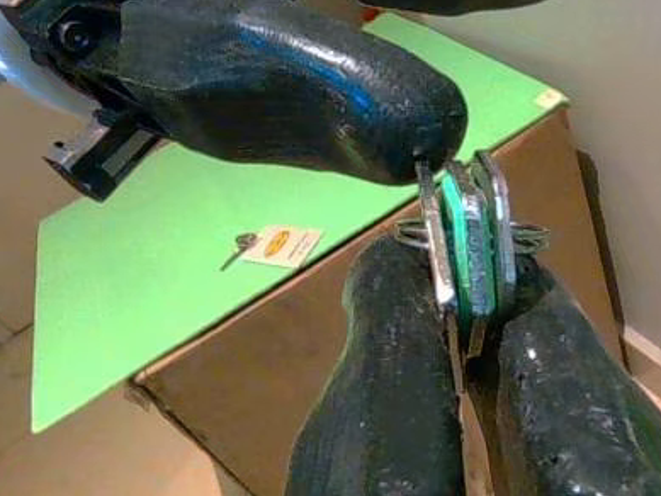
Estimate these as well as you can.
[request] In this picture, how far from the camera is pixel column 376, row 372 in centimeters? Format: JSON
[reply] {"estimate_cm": 6.8}
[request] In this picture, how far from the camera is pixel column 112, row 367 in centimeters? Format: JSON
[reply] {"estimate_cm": 72.2}
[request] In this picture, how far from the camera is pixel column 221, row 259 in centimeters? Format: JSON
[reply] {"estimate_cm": 77.1}
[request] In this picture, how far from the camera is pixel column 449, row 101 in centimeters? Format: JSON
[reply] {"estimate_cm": 8.5}
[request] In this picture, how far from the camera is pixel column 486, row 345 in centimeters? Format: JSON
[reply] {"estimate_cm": 7.9}
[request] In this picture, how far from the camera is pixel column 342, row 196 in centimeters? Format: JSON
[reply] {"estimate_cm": 74.7}
